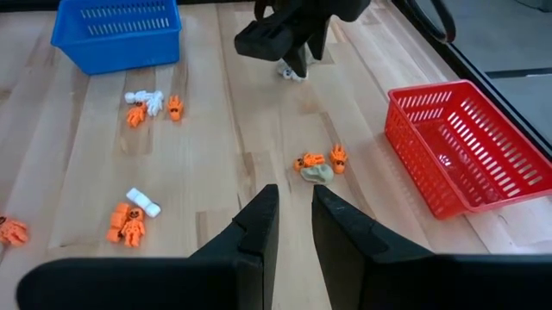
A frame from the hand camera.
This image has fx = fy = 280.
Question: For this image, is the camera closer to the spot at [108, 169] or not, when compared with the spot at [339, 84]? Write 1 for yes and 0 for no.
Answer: 1

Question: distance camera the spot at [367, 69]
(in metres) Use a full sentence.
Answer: From the viewpoint of this photo, the spot at [367, 69] is 0.428m away.

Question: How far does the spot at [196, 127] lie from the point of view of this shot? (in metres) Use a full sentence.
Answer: The image puts the spot at [196, 127] at a depth of 0.341m.

